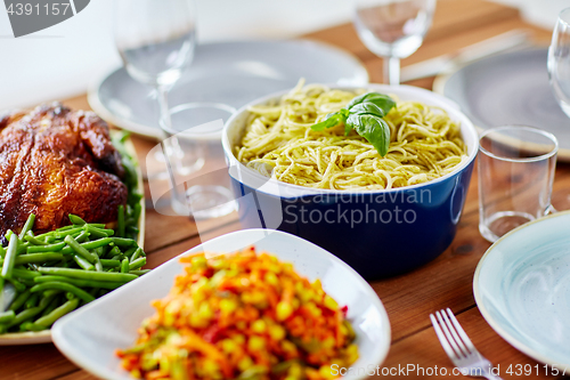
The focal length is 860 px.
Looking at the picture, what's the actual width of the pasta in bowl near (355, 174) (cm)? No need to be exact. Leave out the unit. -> 19
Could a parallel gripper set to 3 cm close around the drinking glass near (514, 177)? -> Nope.
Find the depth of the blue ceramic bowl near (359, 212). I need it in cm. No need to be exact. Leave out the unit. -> 64
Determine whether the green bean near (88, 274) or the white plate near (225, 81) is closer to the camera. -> green bean
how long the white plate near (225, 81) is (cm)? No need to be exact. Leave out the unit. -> 31
